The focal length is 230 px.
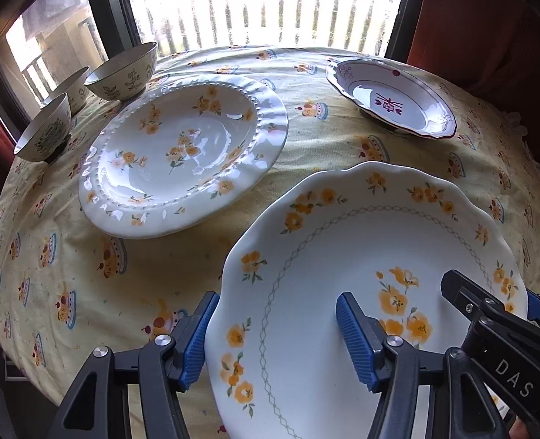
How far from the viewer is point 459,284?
0.319ft

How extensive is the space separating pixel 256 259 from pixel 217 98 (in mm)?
193

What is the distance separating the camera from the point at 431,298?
11.7 cm

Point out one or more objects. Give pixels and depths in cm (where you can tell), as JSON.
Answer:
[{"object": "yellow cupcake-print tablecloth", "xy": [158, 273], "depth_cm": 15.5}, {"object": "window", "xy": [261, 10]}, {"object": "large scalloped plate", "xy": [369, 258], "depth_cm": 13.2}, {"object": "dark-rimmed plate", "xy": [391, 100], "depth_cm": 24.7}, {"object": "beaded plate", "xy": [184, 155], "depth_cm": 19.9}]

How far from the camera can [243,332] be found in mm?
96

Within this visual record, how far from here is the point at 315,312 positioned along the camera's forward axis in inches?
4.58

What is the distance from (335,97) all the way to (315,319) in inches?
10.22

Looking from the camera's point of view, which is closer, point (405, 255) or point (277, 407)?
point (277, 407)

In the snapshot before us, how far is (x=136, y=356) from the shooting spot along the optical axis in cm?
6.4

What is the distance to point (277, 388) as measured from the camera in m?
0.089

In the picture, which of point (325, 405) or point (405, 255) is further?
point (405, 255)

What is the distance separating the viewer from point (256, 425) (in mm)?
70

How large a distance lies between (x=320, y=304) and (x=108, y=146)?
24.2 cm

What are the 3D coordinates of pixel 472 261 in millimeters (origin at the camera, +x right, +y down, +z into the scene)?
(148, 28, 114)

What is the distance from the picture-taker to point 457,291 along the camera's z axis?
0.320ft

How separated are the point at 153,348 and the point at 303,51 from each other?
1.449 ft

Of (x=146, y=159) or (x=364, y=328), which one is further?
(x=146, y=159)

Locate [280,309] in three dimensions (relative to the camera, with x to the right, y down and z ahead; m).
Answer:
(0.005, 0.046, 0.111)
